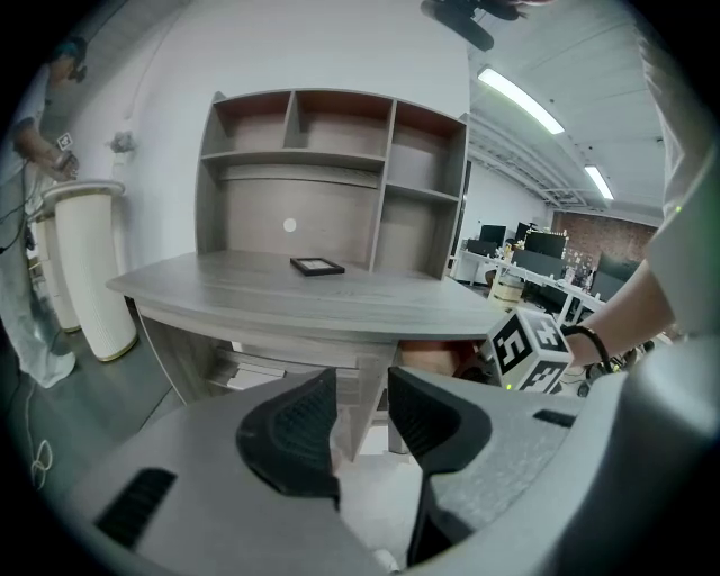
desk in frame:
YES.
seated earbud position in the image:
Can't see any seated earbud.
